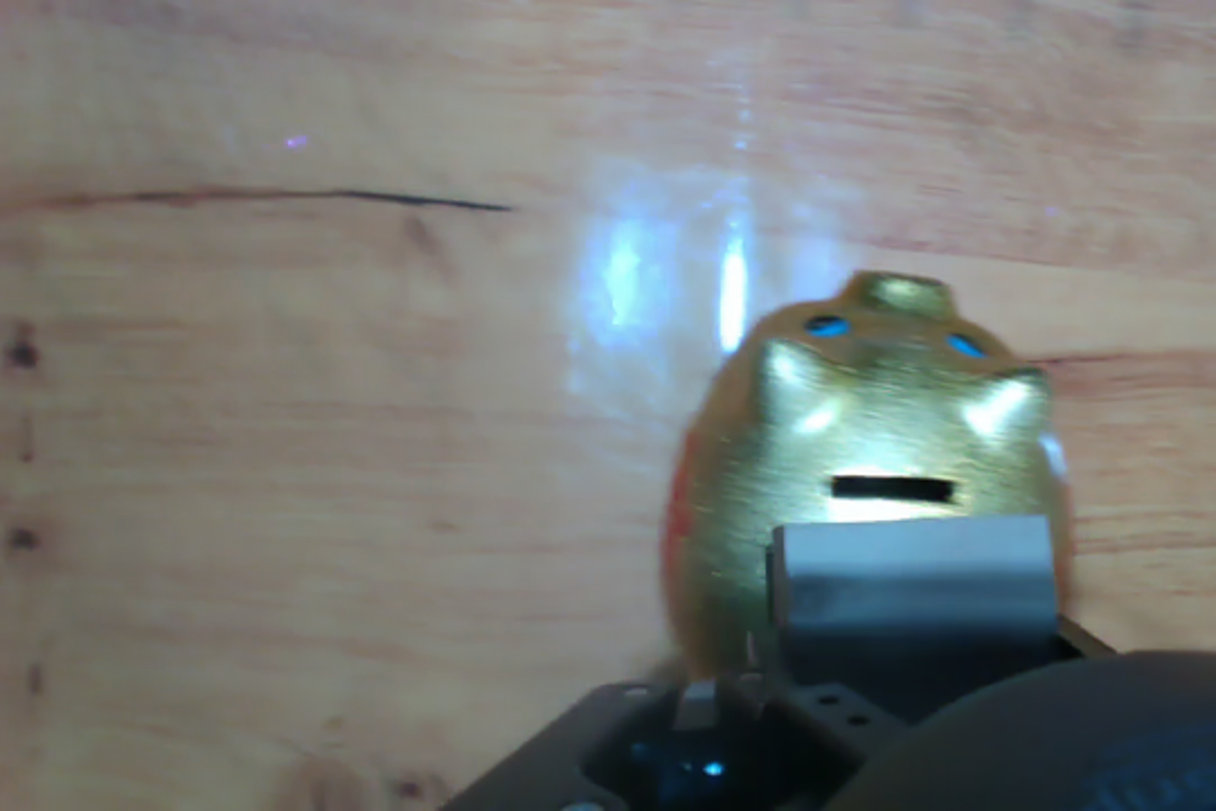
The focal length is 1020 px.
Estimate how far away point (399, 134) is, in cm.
40.5
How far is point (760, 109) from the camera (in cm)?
40.6
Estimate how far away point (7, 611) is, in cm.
40.0
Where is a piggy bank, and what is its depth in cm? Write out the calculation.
Pixel: (872, 417)
Opposite edges: (669, 509), (1051, 395)
Apparent size = √((1051 - 669)² + (509 - 395)²) = 399 px
Actual size ≈ 12.1 cm
Depth = focal length · actual size / apparent size = 1020 · 12.1 / 399 = 30.9 cm
